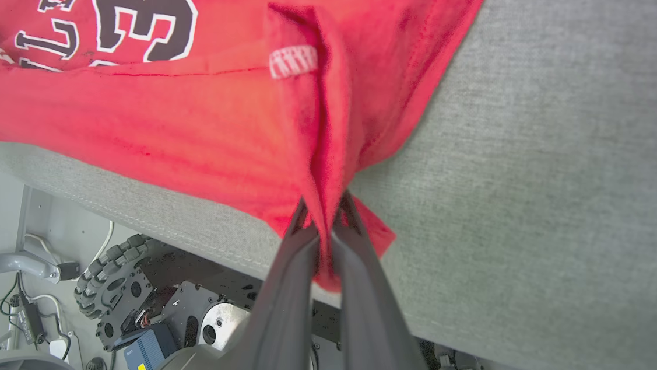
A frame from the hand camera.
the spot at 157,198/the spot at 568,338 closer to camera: the spot at 568,338
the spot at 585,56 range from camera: 0.092 metres
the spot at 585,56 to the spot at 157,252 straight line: 0.587 metres
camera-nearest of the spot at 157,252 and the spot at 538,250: the spot at 538,250
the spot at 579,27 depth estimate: 0.091 metres
